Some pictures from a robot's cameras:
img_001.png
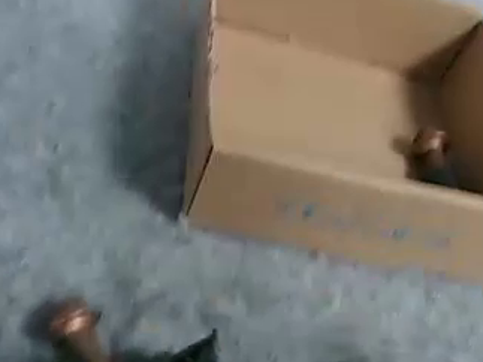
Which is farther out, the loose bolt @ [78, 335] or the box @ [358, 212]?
The box
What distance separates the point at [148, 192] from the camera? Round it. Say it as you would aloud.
Twelve inches
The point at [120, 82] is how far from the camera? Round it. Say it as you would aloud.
Thirteen inches
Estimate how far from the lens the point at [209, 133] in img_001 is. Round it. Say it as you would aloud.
Ten inches
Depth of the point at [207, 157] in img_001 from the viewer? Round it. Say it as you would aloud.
Ten inches
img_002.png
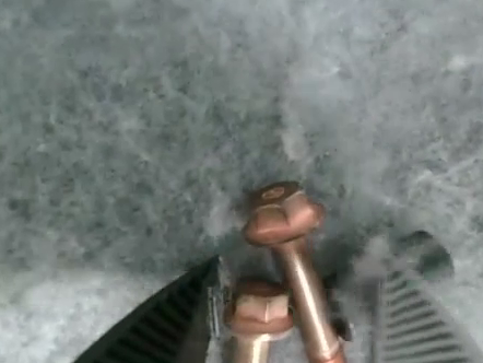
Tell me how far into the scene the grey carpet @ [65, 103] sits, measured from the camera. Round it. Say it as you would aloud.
Four inches
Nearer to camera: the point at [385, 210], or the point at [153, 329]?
The point at [153, 329]
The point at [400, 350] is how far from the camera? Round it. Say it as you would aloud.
Four inches
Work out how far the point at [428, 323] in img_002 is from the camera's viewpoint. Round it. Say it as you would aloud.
Four inches
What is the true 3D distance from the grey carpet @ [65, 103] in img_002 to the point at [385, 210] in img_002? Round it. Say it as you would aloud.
Four inches
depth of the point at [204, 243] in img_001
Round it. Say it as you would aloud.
Eleven inches
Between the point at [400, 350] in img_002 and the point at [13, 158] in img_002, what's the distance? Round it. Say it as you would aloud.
Three inches
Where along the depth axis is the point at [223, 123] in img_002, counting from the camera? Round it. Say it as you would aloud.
Five inches
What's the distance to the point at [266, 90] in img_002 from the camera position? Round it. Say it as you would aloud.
Five inches
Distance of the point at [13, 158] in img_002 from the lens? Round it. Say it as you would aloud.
Four inches
